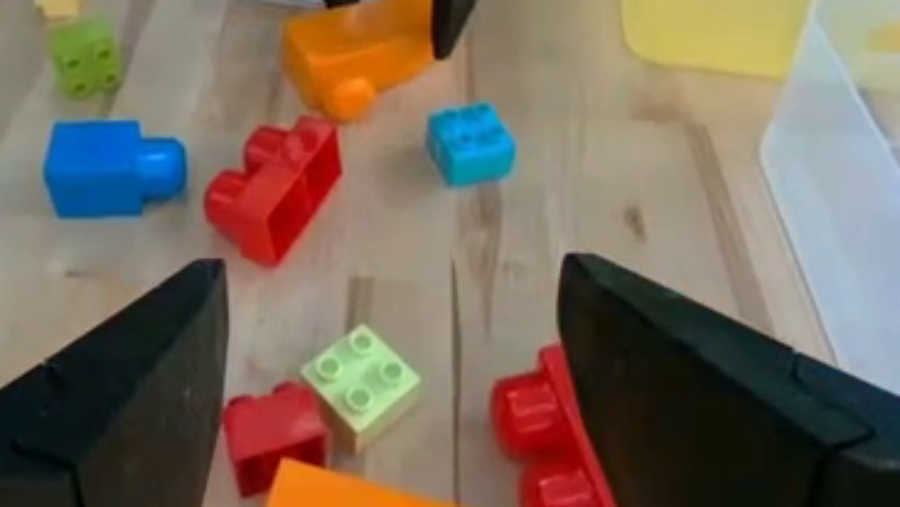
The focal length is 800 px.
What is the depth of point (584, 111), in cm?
41.7
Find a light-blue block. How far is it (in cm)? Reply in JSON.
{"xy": [468, 136], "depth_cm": 37.2}
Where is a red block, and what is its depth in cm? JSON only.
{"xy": [266, 195], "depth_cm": 33.2}
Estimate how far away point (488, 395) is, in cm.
30.5
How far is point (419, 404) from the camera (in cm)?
30.2
